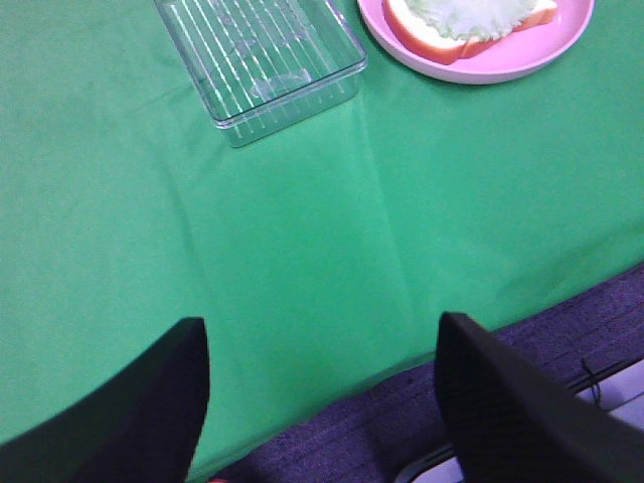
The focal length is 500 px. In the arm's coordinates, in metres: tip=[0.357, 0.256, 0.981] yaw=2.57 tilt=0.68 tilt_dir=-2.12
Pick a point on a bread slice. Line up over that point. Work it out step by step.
Bread slice: at (421, 39)
Where the gripper would land: (315, 372)
Gap right in the picture ≈ 0.088 m
Gap up in the picture ≈ 0.278 m
Picture right, in the arm's axes = (cos(yaw), sin(yaw)) = (cos(2.57), sin(2.57)) = (-0.841, 0.541)
Picture up, in the arm's axes = (-sin(yaw), cos(yaw)) = (-0.541, -0.841)
Move = gap right · picture right + gap up · picture up = 0.088 · (-0.841, 0.541) + 0.278 · (-0.541, -0.841) = (-0.224, -0.186) m
Goal = tip + move = (0.357, 0.256) + (-0.224, -0.186) = (0.133, 0.070) m
Length of the move = √((-0.224)² + (-0.186)²) = 0.291 m
Lined up before the move (within 0.02 m)? 0.291 ≥ 0.02, so no
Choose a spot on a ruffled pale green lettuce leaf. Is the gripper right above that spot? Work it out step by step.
Ruffled pale green lettuce leaf: at (457, 19)
Where the gripper would land: (315, 372)
Gap right in the picture ≈ 0.119 m
Gap up in the picture ≈ 0.294 m
Picture right, in the arm's axes = (cos(yaw), sin(yaw)) = (cos(2.57), sin(2.57)) = (-0.841, 0.541)
Picture up, in the arm's axes = (-sin(yaw), cos(yaw)) = (-0.541, -0.841)
Move = gap right · picture right + gap up · picture up = 0.119 · (-0.841, 0.541) + 0.294 · (-0.541, -0.841) = (-0.259, -0.183) m
Goal = tip + move = (0.357, 0.256) + (-0.259, -0.183) = (0.098, 0.073) m
Length of the move = √((-0.259)² + (-0.183)²) = 0.317 m
Lined up (within 0.02 m)? 0.317 ≥ 0.02, so no
